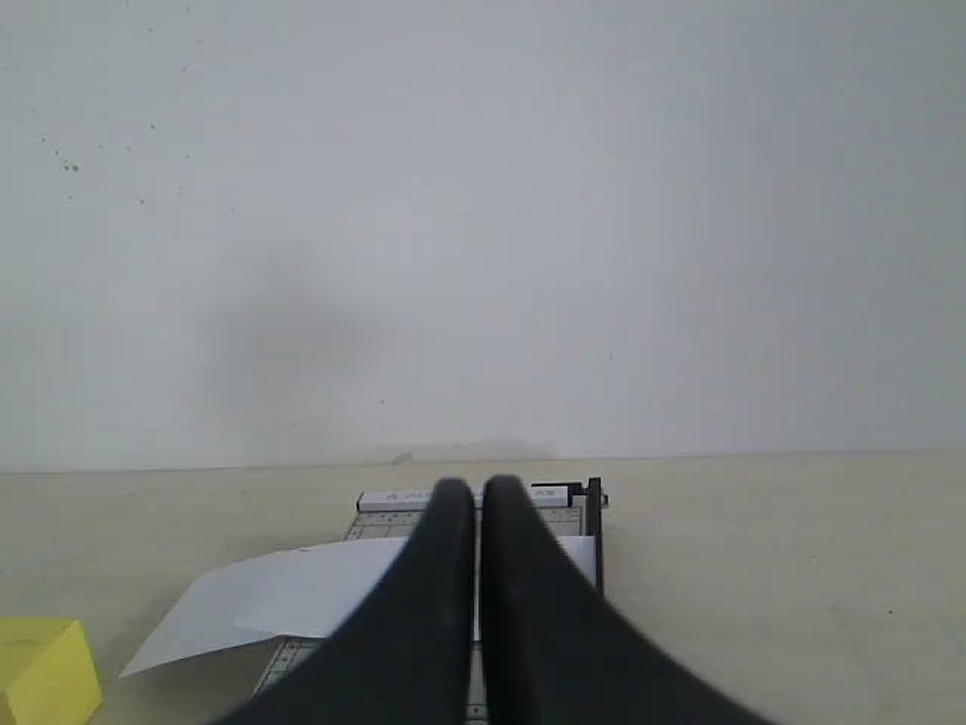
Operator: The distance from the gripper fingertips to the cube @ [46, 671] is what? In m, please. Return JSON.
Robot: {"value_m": 0.414}
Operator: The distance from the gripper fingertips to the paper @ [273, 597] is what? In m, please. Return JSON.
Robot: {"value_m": 0.406}
